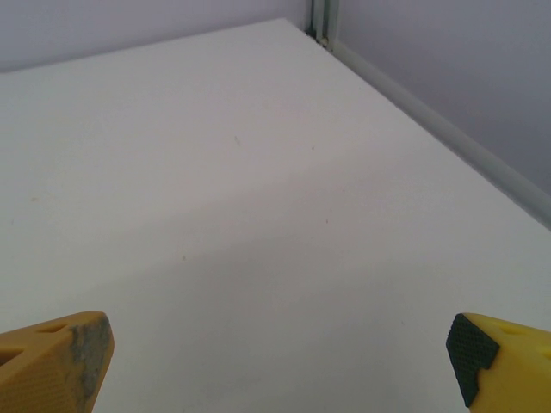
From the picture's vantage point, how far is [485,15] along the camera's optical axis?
11.07 inches

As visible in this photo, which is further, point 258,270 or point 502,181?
point 502,181

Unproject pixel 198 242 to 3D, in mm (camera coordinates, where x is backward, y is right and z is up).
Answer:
(-214, -50, -23)

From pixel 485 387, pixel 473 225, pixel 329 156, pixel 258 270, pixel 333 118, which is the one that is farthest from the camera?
pixel 333 118

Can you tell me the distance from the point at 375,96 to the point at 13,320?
12.96 inches

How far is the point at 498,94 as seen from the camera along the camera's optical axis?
0.936 ft

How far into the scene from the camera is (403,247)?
0.689 feet

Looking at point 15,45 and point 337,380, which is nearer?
point 337,380

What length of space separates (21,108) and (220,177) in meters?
0.229

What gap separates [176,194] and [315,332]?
0.450 feet

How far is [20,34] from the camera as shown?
1.223ft

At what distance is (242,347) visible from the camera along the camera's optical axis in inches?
6.71

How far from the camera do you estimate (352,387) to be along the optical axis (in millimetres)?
157

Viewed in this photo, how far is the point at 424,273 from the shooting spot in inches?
7.78

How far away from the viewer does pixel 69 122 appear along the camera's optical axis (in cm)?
30.7

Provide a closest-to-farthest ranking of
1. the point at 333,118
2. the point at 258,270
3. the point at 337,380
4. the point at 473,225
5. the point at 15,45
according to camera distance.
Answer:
the point at 337,380 < the point at 258,270 < the point at 473,225 < the point at 333,118 < the point at 15,45

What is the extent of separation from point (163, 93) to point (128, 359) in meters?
0.260

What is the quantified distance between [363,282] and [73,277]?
0.171 meters

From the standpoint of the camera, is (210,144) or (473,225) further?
(210,144)

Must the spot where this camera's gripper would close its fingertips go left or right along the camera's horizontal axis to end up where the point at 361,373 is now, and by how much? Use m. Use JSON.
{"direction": "right", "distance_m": 0.039}

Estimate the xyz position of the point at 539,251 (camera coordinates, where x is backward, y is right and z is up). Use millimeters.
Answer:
(-206, 163, -28)

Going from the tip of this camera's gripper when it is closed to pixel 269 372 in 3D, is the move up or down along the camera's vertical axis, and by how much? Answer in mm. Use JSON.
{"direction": "down", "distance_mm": 45}

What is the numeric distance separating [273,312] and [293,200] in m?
0.084

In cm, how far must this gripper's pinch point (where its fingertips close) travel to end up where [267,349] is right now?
8.4

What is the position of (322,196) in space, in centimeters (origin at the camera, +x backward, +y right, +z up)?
(-24.0, 3.2, 0.7)

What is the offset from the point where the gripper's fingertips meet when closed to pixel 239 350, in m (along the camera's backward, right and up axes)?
(-0.076, -0.020, -0.037)

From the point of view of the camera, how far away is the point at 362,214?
0.228 meters
